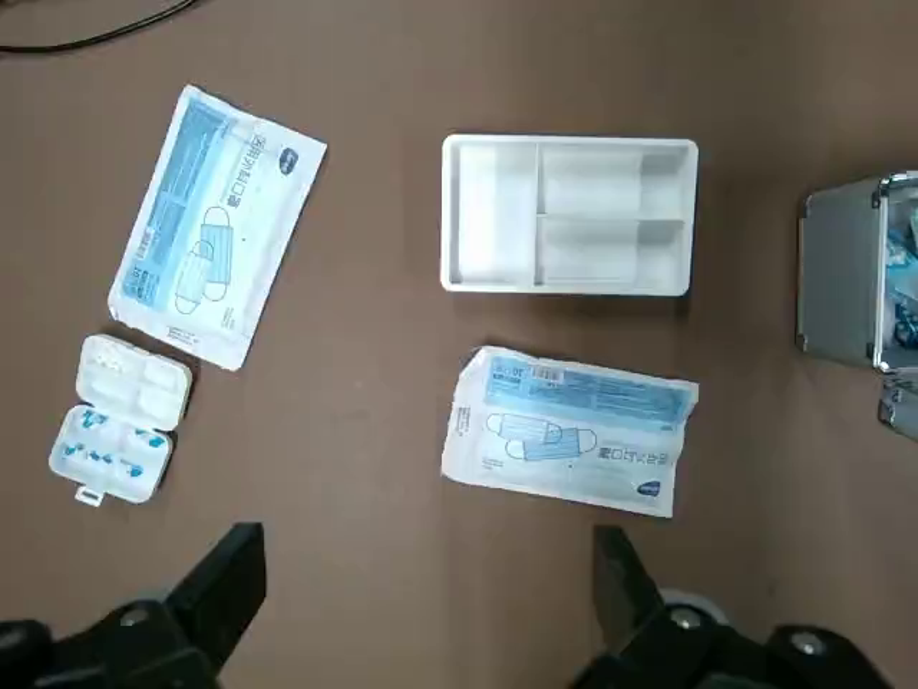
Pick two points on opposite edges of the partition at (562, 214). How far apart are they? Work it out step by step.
Physical size: about 23.6 cm
Edge pixels: (442, 211), (693, 218)
Size in the image = sqrt((693 - 442)^2 + (218 - 211)^2) = 251 px
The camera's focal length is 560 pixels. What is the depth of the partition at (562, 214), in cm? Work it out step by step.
Distance from the camera = focal length * physical size / size in the image = 560 * 23.6 / 251 = 52.7 cm
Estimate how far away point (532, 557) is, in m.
0.594
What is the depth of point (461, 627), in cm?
60.6
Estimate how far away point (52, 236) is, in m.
0.558
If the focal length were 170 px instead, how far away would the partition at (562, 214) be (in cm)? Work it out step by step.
Distance from the camera = focal length * physical size / size in the image = 170 * 23.6 / 251 = 16.0 cm
